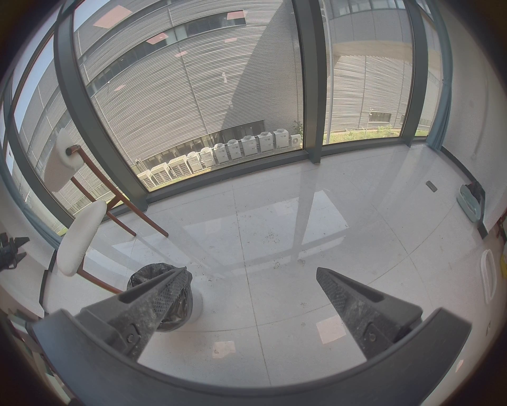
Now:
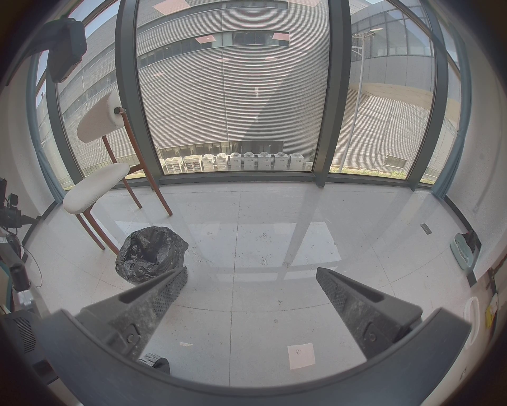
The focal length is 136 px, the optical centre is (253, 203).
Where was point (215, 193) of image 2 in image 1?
[207, 198]
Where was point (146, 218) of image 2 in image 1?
[144, 244]
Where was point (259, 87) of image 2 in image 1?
[225, 71]
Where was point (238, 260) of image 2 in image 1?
[249, 269]
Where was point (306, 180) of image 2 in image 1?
[299, 160]
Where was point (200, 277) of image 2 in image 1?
[215, 297]
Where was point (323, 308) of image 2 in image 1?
hidden
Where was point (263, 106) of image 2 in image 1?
[235, 90]
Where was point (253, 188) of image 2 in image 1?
[245, 182]
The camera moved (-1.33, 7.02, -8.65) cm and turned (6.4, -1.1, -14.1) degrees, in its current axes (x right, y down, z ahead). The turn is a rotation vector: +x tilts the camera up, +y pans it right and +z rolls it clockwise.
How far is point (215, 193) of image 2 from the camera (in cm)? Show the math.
Same point in image 1: (207, 198)
Lens distortion: small
Corrected for the turn = (207, 198) rotated by (-6.4, 1.1, 14.1) degrees = (211, 202)
Disparity in y = 202 - 193 = 9 px, too small to triangulate
Estimated depth ≈ 103.9 cm
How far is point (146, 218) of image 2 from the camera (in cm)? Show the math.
Same point in image 1: (144, 244)
Lens distortion: too large to triangulate
Estimated depth ≈ 81.6 cm
